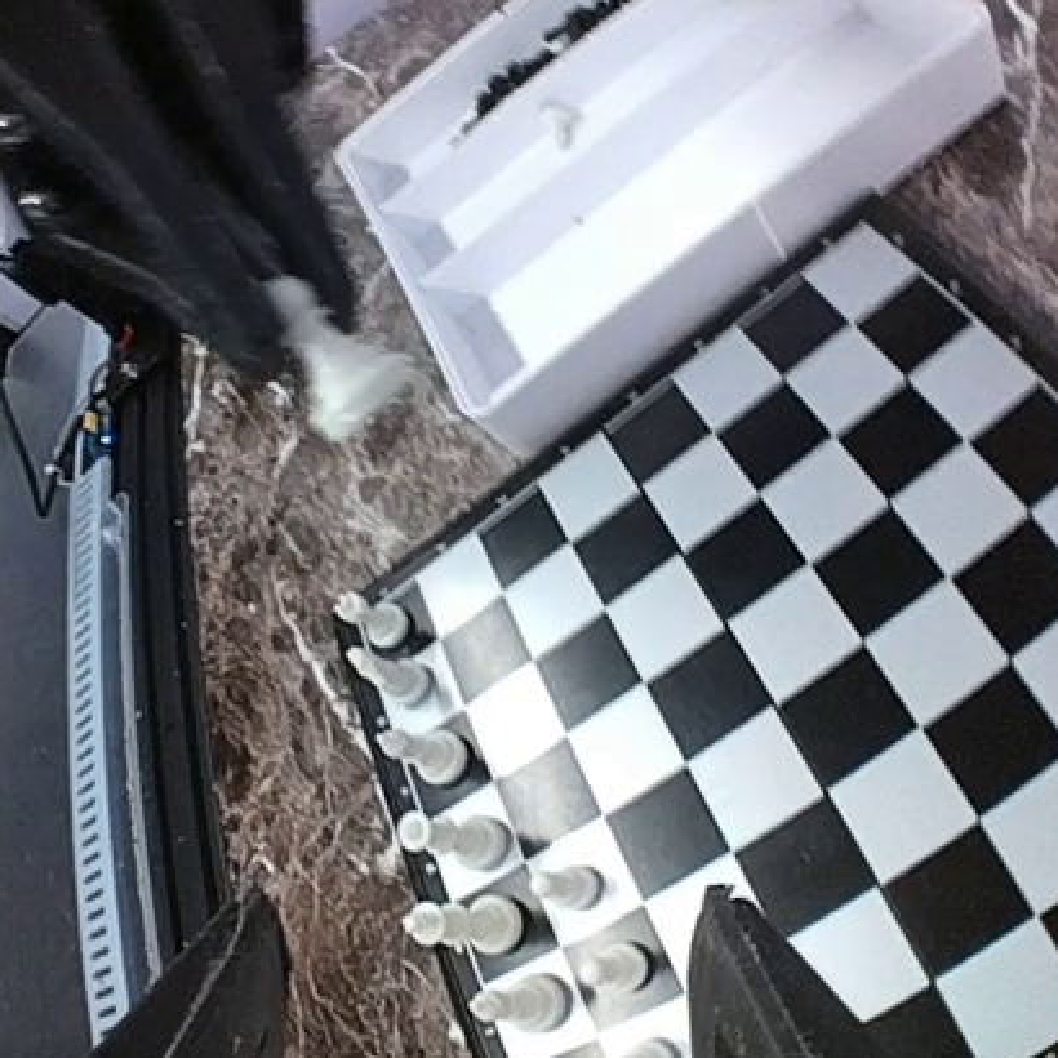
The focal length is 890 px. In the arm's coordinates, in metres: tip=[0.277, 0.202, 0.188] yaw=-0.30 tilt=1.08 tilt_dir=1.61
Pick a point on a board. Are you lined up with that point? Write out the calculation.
Board: pixel (855, 636)
Going straight down, the gripper lands at: (809, 939)
Gap right in the image: about 0.025 m
Gap up in the image: about 0.085 m
Image right, in the arm's axes = (cos(yaw), sin(yaw)) = (cos(-0.30), sin(-0.30)) = (0.955, -0.296)
Image up, in the arm's axes = (-sin(yaw), cos(yaw)) = (0.296, 0.955)
Move = gap right * image right + gap up * image up = 0.025 * (0.955, -0.296) + 0.085 * (0.296, 0.955) = (0.049, 0.074) m
Goal = tip + move = (0.277, 0.202) + (0.049, 0.074) = (0.326, 0.276) m
Length of the move = sqrt(0.049^2 + 0.074^2) = 0.089 m
Lined up (within 0.02 m)? 0.089 >= 0.02, so no
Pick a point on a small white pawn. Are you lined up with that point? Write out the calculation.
Small white pawn: pixel (476, 842)
Going straight down, the gripper lands at: (809, 939)
Gap right in the image: about -0.104 m
Gap up in the image: about 0.040 m
Image right, in the arm's axes = (cos(yaw), sin(yaw)) = (cos(-0.30), sin(-0.30)) = (0.955, -0.296)
Image up, in the arm's axes = (-sin(yaw), cos(yaw)) = (0.296, 0.955)
Move = gap right * image right + gap up * image up = -0.104 * (0.955, -0.296) + 0.040 * (0.296, 0.955) = (-0.087, 0.069) m
Goal = tip + move = (0.277, 0.202) + (-0.087, 0.069) = (0.190, 0.271) m
Length of the move = sqrt((-0.087)^2 + 0.069^2) = 0.111 m
Lined up (within 0.02 m)? 0.111 >= 0.02, so no
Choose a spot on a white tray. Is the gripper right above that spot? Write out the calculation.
White tray: pixel (785, 70)
Going straight down, the gripper lands at: (809, 939)
Gap right in the image: about 0.061 m, after correcting for the viewing angle (in raw pixels, the point is left of the landing spot)
Gap up in the image: about 0.360 m
Image right, in the arm's axes = (cos(yaw), sin(yaw)) = (cos(-0.30), sin(-0.30)) = (0.955, -0.296)
Image up, in the arm's axes = (-sin(yaw), cos(yaw)) = (0.296, 0.955)
Move = gap right * image right + gap up * image up = 0.061 * (0.955, -0.296) + 0.360 * (0.296, 0.955) = (0.165, 0.326) m
Goal = tip + move = (0.277, 0.202) + (0.165, 0.326) = (0.442, 0.528) m
Length of the move = sqrt(0.165^2 + 0.326^2) = 0.365 m
Lined up (within 0.02 m)? 0.365 >= 0.02, so no
